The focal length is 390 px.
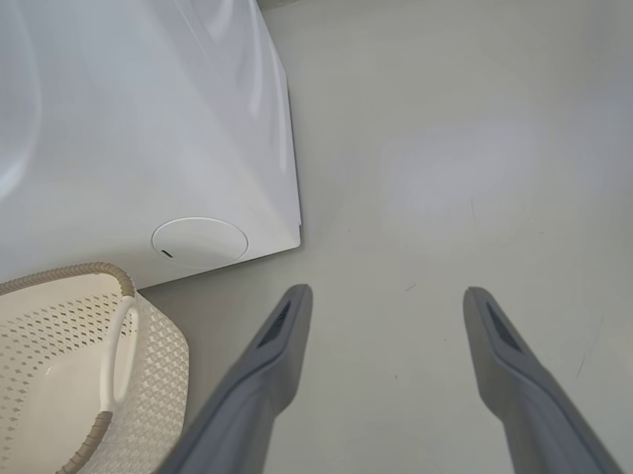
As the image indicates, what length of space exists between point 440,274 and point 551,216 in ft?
0.521

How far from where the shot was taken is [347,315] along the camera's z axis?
18.15 inches

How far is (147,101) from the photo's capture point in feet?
1.060

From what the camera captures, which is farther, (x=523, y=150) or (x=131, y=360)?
(x=523, y=150)

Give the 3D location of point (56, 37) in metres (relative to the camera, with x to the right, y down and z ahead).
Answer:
(-0.176, -0.136, 0.278)

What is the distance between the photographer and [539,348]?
37.0cm

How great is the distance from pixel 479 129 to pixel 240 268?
1.328 ft

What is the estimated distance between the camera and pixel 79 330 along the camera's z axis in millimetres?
527

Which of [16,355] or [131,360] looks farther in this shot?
[16,355]

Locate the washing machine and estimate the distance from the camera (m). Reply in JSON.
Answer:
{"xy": [109, 109], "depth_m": 0.326}

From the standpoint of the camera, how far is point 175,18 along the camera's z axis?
0.301m

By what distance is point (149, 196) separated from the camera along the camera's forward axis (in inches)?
16.22

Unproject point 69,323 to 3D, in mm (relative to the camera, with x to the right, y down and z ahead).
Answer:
(-304, 107, 516)

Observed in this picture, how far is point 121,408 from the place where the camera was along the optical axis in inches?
13.55

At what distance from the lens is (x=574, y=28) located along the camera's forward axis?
1.958 ft

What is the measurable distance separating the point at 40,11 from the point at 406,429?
44.8 centimetres

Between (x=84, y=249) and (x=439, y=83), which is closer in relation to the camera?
(x=84, y=249)

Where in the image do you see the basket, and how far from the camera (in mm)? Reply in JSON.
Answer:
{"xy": [157, 375], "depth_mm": 410}

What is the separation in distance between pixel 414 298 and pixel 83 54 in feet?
1.243
